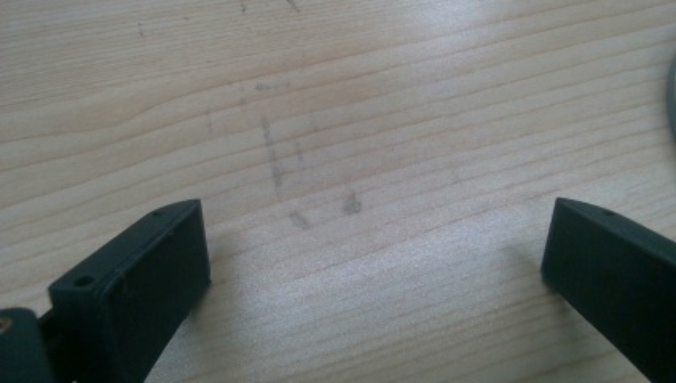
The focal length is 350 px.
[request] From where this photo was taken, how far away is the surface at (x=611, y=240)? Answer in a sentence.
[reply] The camera is 63 millimetres from the surface at (x=611, y=240).
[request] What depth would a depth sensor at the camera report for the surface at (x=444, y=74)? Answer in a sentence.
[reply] The depth is 130 millimetres.
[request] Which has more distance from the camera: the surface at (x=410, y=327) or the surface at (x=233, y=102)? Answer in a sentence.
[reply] The surface at (x=233, y=102), it's more distant.
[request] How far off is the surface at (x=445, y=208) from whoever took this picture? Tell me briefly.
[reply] Looks like 107 millimetres.
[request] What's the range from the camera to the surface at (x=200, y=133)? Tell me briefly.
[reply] 119 millimetres from the camera.
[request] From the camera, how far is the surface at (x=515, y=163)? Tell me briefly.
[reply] Approximately 113 millimetres.
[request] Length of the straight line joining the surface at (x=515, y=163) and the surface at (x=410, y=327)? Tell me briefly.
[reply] Just about 64 millimetres.
